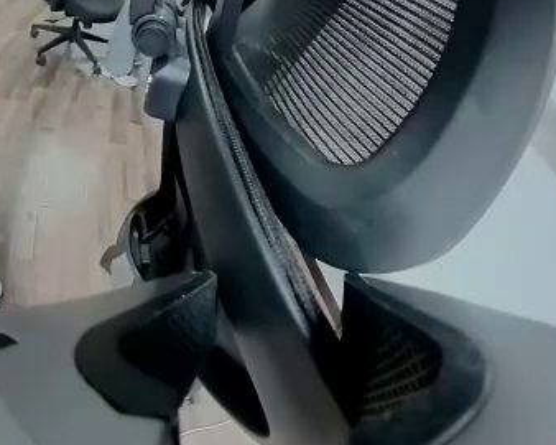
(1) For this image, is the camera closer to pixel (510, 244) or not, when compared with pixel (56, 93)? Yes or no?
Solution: yes
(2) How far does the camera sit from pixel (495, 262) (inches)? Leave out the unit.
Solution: 34.7
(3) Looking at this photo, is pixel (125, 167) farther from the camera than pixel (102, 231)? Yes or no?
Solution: yes
